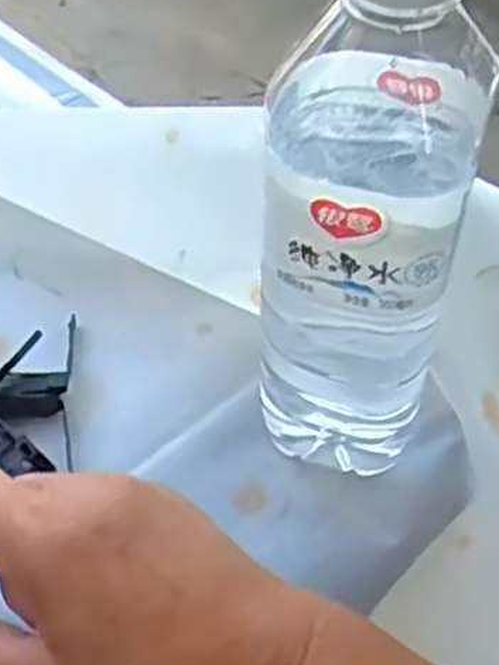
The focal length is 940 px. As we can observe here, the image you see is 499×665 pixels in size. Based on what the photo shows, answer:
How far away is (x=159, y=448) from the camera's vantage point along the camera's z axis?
383 millimetres

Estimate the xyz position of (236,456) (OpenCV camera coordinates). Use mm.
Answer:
(-5, 51, 380)

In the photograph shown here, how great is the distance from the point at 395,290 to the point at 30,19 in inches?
53.67

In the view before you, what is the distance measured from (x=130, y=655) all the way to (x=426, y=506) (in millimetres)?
145

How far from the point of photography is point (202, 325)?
1.379 ft

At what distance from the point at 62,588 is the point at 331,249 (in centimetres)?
12.4

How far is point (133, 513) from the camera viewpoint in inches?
10.83

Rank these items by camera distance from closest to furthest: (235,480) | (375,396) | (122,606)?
(122,606)
(375,396)
(235,480)

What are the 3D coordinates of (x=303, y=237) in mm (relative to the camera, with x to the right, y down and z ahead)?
(16, -28, 280)

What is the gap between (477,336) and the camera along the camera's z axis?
1.065ft

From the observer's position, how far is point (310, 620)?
0.904 ft

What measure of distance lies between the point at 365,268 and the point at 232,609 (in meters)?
0.106

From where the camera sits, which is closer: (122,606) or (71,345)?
(122,606)

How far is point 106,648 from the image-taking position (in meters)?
0.256

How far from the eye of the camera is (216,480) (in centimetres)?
37.4

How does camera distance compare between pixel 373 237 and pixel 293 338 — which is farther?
pixel 293 338

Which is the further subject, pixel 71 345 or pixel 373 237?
pixel 71 345

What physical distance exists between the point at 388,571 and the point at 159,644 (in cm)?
12.1

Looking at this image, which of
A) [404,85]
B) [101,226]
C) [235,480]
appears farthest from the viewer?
[101,226]

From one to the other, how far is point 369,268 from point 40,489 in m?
0.118

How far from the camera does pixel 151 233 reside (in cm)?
44.5

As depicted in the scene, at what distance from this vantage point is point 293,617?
27.4cm

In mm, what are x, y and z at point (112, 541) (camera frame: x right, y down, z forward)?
(-39, 59, 264)
